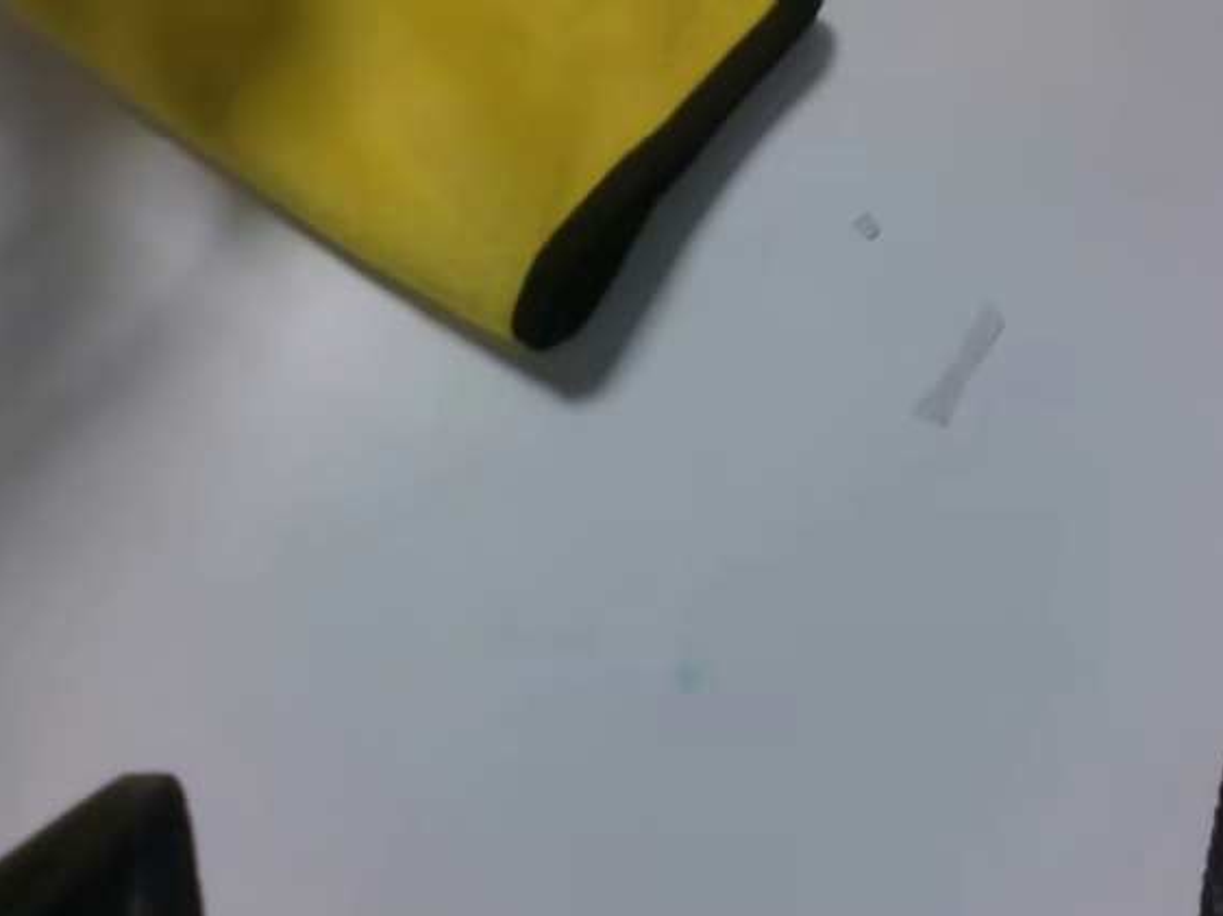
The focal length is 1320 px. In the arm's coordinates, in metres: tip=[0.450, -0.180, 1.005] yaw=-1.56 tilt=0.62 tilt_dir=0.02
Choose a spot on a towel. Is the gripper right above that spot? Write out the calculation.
Towel: pixel (397, 127)
Where the gripper would land: (646, 829)
Error right in the picture ≈ -0.073 m
Error up in the picture ≈ 0.202 m
Picture right, in the arm's axes = (cos(yaw), sin(yaw)) = (cos(-1.56), sin(-1.56)) = (0.011, -1.000)
Picture up, in the arm's axes = (-sin(yaw), cos(yaw)) = (1.000, 0.011)
Move = error right × picture right + error up × picture up = -0.073 × (0.011, -1.000) + 0.202 × (1.000, 0.011) = (0.201, 0.075) m
New position = tip + move = (0.450, -0.180) + (0.201, 0.075) = (0.651, -0.105) m
Distance to move = √(0.201² + 0.075²) = 0.215 m
Lined up (within 0.02 m)? 0.215 ≥ 0.02, so no
